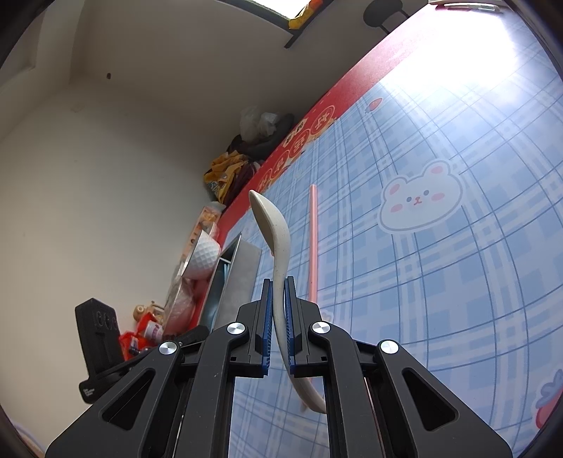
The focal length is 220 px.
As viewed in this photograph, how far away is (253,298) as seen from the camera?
26.9 cm

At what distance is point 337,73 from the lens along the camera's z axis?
0.89 metres

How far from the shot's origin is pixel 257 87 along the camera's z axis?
41.08 inches

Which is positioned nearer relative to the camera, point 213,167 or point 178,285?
point 178,285

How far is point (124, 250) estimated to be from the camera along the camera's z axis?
2.532 feet

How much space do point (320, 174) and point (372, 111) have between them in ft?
0.35

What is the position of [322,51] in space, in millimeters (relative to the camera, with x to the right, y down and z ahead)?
(228, -935, 802)

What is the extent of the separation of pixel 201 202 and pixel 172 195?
6.17 inches

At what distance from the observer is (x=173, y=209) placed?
988 mm

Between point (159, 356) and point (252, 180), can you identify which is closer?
point (159, 356)

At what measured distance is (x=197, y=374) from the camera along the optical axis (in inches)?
2.14

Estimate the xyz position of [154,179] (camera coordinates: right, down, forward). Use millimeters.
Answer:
(-646, -287, 986)

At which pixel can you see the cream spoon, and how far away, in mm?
[272, 225], 126 mm

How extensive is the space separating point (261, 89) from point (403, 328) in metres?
1.31

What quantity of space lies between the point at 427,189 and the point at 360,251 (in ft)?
0.21

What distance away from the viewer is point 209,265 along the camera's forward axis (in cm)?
54.9

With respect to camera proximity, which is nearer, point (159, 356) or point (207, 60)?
point (159, 356)

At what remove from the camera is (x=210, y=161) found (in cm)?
123.2
